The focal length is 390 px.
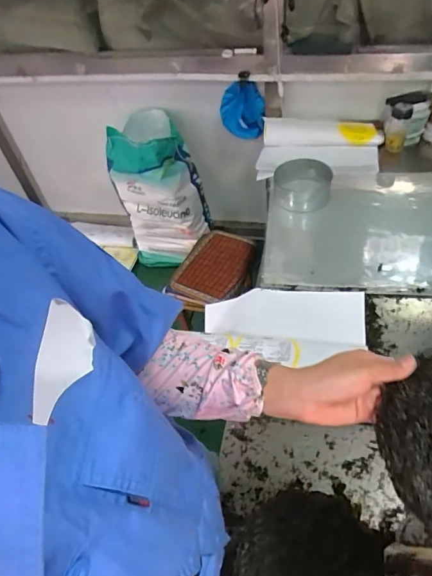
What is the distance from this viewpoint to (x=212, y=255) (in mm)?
1553

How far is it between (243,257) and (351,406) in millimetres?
1168

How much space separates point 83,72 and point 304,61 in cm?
107.5

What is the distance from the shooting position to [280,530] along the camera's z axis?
534 millimetres

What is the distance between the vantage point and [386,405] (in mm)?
376

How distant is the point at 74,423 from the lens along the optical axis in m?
0.246

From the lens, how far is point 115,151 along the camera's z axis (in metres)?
1.852

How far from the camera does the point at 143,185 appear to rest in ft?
6.095

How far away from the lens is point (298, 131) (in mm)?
1669

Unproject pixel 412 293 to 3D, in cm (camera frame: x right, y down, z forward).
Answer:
(55.3, 1.7, 104.7)

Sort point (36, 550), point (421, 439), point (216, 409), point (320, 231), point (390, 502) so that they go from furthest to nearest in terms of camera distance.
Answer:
1. point (320, 231)
2. point (390, 502)
3. point (216, 409)
4. point (421, 439)
5. point (36, 550)

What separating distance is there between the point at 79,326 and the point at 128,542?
14.0cm

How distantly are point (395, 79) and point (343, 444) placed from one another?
149.5cm

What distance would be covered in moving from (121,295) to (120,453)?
119 mm

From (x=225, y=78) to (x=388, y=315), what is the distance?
4.249 feet

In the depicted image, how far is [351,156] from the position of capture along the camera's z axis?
1.684m

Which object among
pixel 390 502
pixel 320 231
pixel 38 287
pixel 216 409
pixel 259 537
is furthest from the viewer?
pixel 320 231

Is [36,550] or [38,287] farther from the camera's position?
[38,287]

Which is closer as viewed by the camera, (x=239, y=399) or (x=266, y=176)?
(x=239, y=399)

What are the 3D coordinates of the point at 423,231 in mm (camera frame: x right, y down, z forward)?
(712, -192, 1280)

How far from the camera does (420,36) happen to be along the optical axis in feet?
5.199

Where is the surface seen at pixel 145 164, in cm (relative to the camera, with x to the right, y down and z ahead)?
(-30.5, -54.0, 174.8)

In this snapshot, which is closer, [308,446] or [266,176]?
[308,446]
